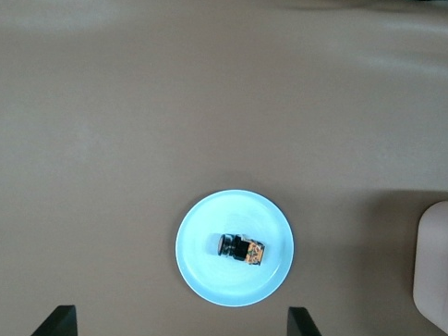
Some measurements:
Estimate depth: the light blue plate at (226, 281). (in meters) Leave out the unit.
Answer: 0.581
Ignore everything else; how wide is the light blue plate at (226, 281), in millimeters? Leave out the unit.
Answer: 187
